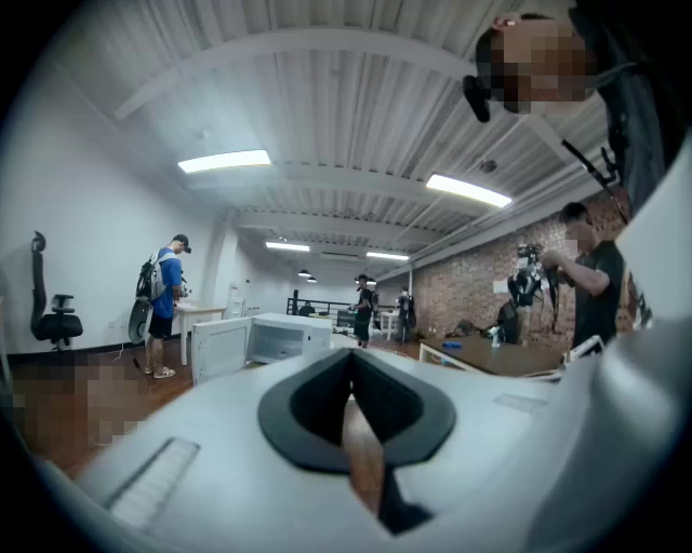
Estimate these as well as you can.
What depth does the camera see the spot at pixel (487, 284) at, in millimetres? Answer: Around 2430 mm.
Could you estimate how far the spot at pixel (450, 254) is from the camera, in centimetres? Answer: Around 352.8 cm.
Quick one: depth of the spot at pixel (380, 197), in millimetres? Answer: Around 2636 mm.
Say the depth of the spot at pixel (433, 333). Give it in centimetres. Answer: Around 385.2 cm.
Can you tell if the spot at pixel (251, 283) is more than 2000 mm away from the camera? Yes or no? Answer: Yes.
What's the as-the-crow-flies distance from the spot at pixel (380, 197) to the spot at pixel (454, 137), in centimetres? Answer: Around 148.7 cm.
